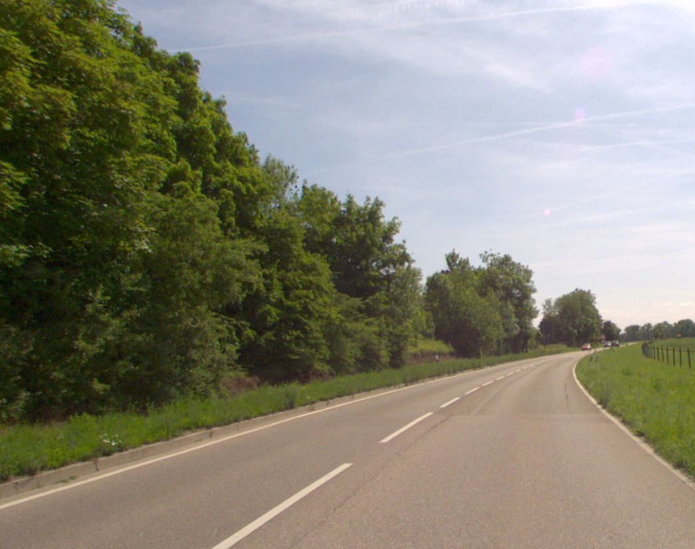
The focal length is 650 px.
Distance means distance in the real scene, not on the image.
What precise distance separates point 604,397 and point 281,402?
7.67 m

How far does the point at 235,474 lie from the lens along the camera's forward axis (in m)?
8.15

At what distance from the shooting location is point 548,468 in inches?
287

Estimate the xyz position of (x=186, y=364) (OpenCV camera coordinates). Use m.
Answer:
(-4.29, 2.55, 19.59)

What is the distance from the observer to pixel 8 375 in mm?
14431

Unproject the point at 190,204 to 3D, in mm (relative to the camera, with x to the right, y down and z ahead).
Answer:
(-3768, -1707, 18371)

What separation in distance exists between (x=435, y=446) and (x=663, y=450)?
3.29 metres

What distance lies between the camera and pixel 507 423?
11669 millimetres

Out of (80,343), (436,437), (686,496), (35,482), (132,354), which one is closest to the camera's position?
(686,496)

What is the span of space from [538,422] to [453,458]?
164 inches

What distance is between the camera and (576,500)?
18.8ft

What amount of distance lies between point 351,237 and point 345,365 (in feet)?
34.2

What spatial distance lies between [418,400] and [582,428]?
7.78 metres

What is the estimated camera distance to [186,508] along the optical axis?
6.51 metres

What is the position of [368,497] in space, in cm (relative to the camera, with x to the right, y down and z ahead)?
(24, 220, 640)

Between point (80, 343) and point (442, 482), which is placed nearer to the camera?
point (442, 482)

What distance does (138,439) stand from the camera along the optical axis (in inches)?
420

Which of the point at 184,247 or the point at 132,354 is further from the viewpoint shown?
the point at 184,247

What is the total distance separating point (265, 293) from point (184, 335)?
685 centimetres

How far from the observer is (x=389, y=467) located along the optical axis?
7832 millimetres

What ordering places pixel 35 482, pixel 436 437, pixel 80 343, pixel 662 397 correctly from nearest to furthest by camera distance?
pixel 35 482, pixel 436 437, pixel 662 397, pixel 80 343

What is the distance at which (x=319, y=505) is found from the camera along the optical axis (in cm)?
623

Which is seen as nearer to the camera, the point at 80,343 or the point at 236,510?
the point at 236,510
